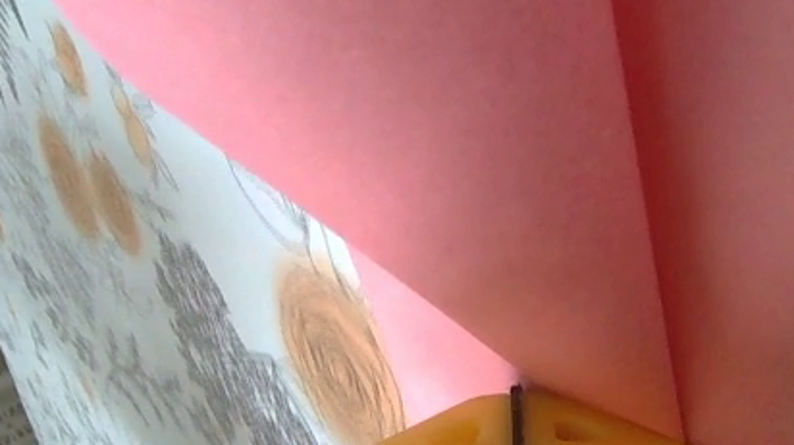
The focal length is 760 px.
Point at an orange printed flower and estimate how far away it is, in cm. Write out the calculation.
Location: (68, 174)
Edge pixels: (46, 115), (89, 235)
Size in the image = √((89 - 46)² + (235 - 115)²) = 127 px
Physical size ≈ 3.9 cm
Depth = focal length × physical size / size in the image = 760 × 3.9 / 127 = 23.3 cm
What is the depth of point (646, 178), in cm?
7.1
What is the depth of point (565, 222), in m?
0.078
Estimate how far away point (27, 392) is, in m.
0.497
